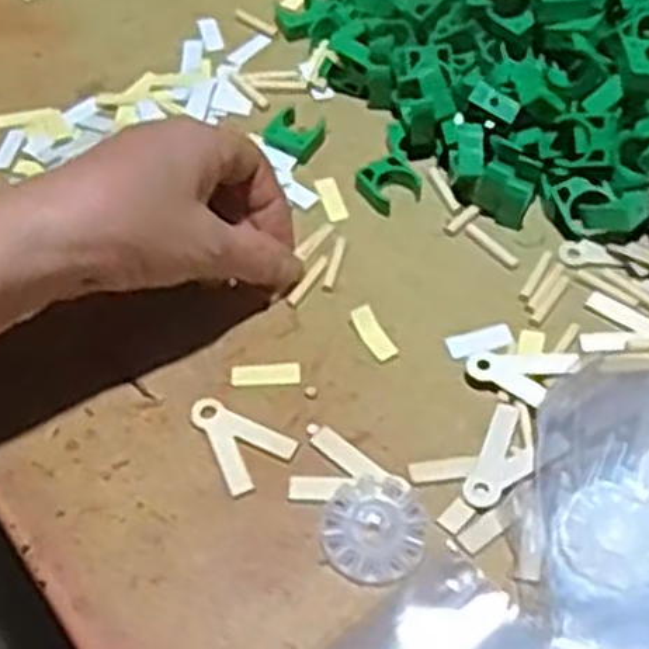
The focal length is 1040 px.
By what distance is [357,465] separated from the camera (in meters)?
0.399

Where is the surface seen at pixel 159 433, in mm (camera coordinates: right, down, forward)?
(-65, 43, 414)

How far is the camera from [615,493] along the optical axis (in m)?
0.385

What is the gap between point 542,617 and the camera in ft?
1.181

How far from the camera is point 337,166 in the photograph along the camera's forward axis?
500 millimetres

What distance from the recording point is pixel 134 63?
546mm

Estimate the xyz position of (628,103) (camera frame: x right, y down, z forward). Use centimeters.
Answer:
(13.9, -10.1, 47.0)

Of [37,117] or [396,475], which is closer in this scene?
[396,475]

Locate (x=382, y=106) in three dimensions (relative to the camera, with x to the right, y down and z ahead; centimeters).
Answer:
(2.9, -10.9, 52.0)

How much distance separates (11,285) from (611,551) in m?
0.229

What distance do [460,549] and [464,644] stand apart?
0.036m

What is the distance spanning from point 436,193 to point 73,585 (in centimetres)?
23.5

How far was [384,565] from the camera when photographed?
0.372 metres

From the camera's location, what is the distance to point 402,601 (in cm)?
36.4

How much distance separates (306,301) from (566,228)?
4.88 inches

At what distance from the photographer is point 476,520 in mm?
385

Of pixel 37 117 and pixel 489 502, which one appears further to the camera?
pixel 37 117

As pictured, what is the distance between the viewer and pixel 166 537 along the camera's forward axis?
386 mm

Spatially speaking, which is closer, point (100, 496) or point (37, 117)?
point (100, 496)

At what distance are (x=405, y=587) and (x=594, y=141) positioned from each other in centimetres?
21.4

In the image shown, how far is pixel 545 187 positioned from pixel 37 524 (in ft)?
0.863
